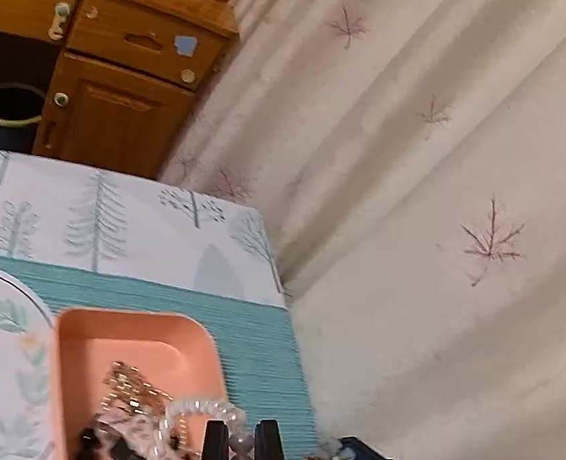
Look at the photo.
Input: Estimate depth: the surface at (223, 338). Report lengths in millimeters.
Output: 386 millimeters
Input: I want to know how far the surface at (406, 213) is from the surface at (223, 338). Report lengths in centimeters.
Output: 20.8 centimeters
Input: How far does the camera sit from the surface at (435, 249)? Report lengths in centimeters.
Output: 32.8 centimeters
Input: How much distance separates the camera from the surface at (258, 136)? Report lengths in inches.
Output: 26.7 inches
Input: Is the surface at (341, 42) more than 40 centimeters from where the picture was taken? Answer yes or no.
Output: yes
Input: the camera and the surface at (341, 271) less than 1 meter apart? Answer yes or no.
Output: yes
